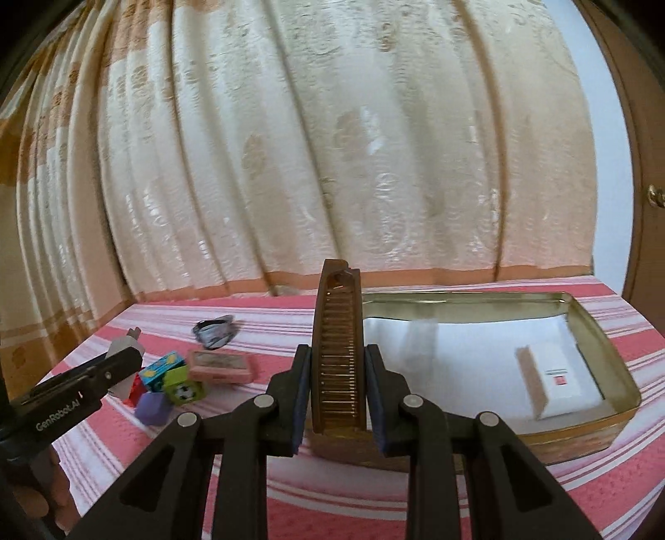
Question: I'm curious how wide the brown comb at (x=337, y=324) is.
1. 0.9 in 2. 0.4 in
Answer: 1

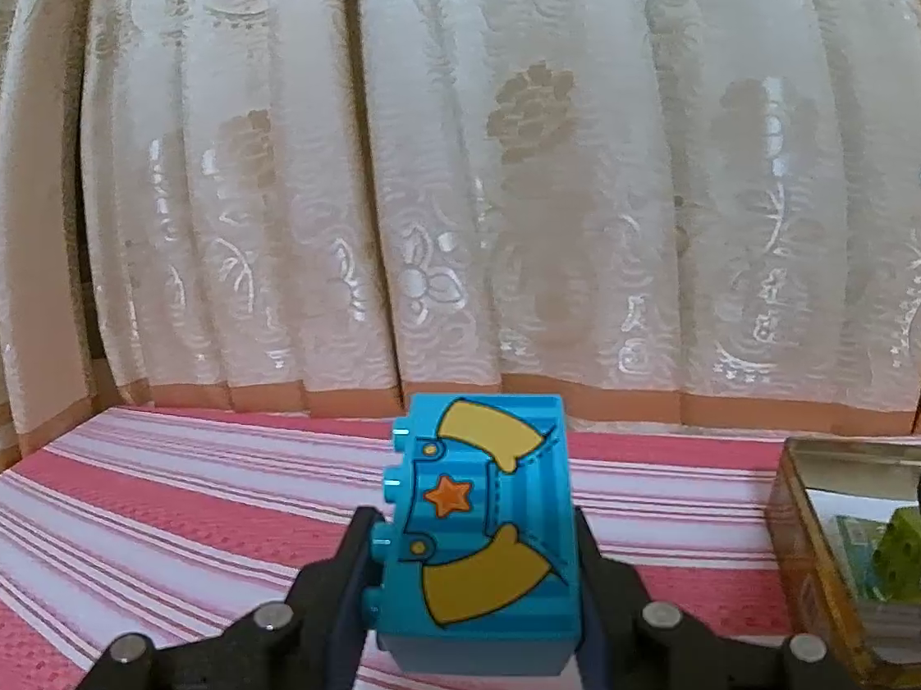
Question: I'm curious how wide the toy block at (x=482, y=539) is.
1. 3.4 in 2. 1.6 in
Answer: 2

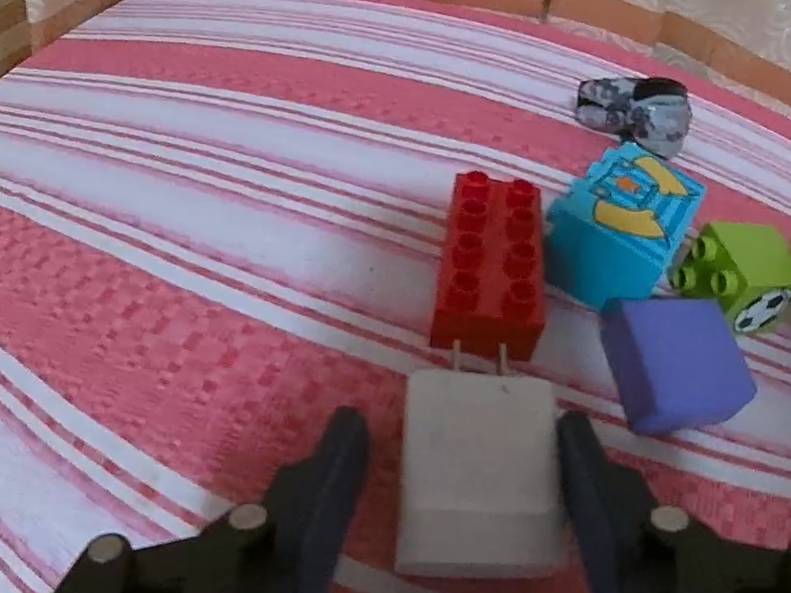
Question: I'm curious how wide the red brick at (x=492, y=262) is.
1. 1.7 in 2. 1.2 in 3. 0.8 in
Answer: 2

